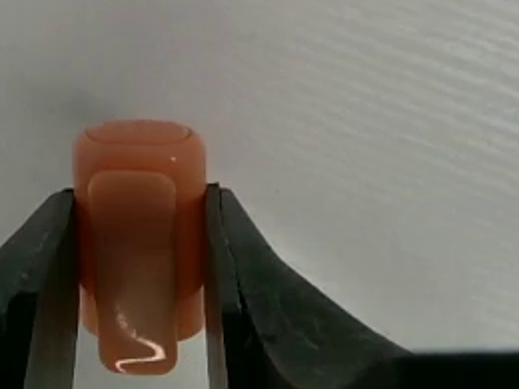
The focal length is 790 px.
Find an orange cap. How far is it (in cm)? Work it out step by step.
Location: (138, 170)
Edges: (139, 120), (139, 372)
Apparent span = 372 - 120 = 252 px
Real span ≈ 4.5 cm
Distance = focal length × real span / apparent span = 790 × 4.5 / 252 = 14.1 cm
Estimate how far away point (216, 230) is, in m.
0.12
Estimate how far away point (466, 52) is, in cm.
18.7
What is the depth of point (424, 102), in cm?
19.0
